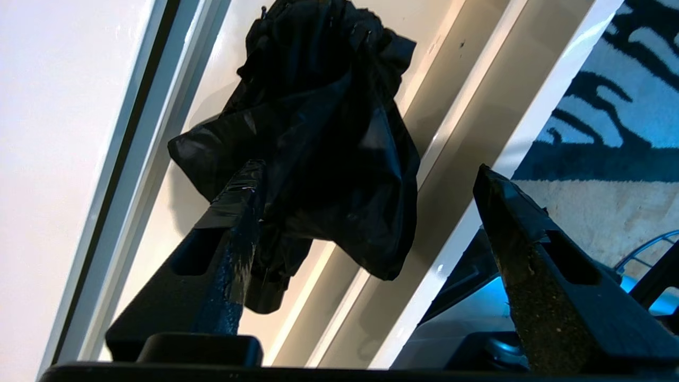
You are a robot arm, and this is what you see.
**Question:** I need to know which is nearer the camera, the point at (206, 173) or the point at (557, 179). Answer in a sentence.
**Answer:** The point at (206, 173) and the point at (557, 179) differ in depth, and the closer of them is the point at (206, 173).

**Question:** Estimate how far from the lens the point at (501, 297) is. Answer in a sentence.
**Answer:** The camera is separated from the point at (501, 297) by 48.9 centimetres.

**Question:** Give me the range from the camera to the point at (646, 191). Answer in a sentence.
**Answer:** Looking through the camera, the point at (646, 191) is about 79.2 centimetres away.

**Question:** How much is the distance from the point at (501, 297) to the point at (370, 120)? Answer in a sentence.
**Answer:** The point at (501, 297) and the point at (370, 120) sit about 41.6 centimetres from each other.

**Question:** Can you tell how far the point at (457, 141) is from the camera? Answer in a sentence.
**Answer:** The camera is separated from the point at (457, 141) by 24.1 centimetres.

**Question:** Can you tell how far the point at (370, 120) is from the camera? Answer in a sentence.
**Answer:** The point at (370, 120) is at a depth of 18.9 centimetres.

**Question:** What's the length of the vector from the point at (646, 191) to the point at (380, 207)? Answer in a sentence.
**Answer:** The estimated distance from the point at (380, 207) to the point at (646, 191) is 91.1 centimetres.

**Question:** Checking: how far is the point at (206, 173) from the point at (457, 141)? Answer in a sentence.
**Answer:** Between the point at (206, 173) and the point at (457, 141), the distance is 17.0 centimetres.

